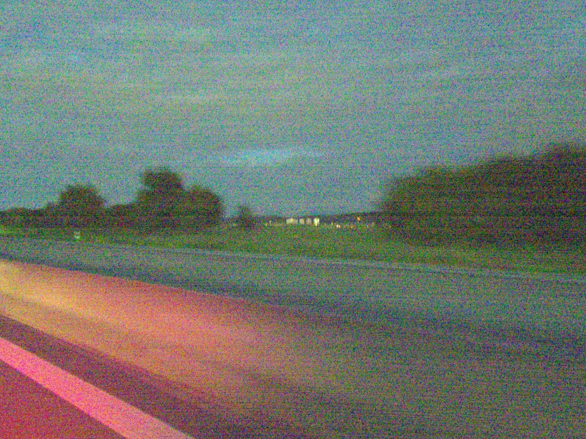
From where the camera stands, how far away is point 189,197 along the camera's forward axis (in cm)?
3973

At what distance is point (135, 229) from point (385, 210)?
2870cm

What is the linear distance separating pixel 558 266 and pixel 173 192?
1321 inches

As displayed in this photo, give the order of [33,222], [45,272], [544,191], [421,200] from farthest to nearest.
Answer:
[33,222] > [421,200] > [544,191] > [45,272]

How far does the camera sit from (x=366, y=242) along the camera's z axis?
27564 mm

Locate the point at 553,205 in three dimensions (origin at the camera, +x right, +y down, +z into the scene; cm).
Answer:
(1263, -69, 2248)

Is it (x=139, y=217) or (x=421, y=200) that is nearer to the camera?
(x=421, y=200)

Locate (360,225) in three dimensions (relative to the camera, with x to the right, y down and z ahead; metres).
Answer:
(5.10, 0.45, 33.86)

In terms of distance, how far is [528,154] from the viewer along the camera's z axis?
78.6 feet

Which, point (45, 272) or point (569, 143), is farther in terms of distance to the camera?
point (569, 143)

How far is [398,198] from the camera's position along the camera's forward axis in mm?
27637

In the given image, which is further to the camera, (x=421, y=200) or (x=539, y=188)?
(x=421, y=200)

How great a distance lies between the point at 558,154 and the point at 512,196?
286 centimetres

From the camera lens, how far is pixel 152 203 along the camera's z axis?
43.2 m

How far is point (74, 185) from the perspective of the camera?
2281 inches

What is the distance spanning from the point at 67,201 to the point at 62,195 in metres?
3.22

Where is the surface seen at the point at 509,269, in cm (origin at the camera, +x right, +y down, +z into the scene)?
(935, 208, 1982)

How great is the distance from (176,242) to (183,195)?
5.89 m

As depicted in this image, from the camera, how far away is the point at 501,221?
24391 mm

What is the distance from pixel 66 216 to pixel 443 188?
1960 inches

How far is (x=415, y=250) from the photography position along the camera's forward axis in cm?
2381

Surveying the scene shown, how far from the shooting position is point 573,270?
18708mm

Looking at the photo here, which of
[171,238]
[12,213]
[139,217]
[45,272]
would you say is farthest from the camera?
[12,213]
